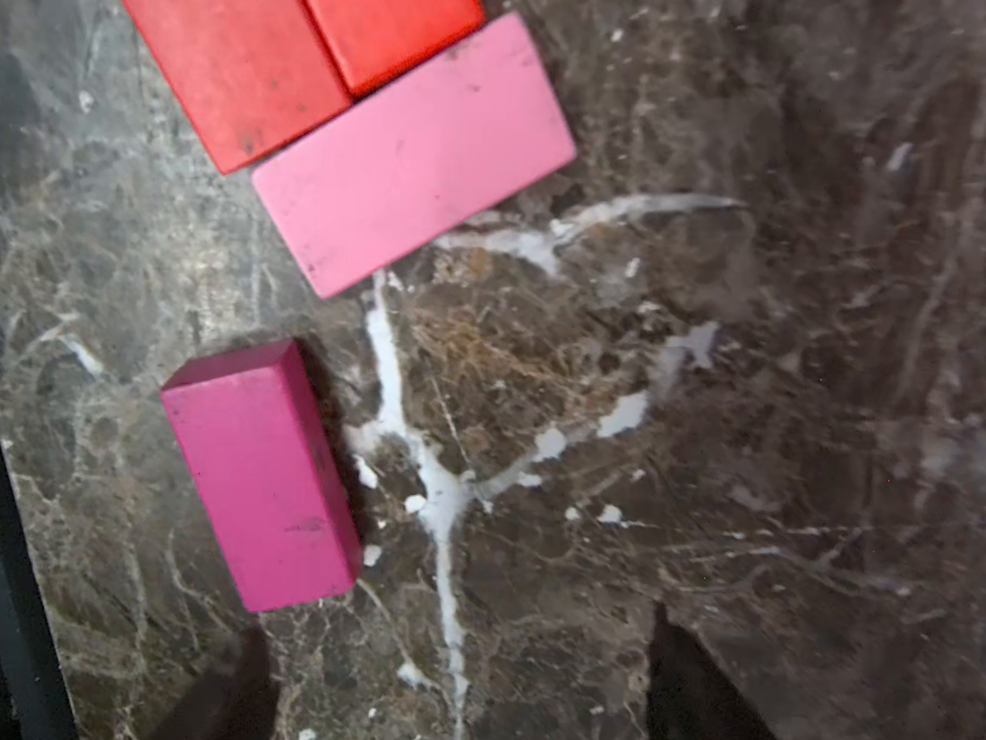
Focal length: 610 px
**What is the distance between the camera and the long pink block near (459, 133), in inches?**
About 4.6 in.

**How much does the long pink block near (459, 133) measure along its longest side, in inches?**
About 2.3 in.

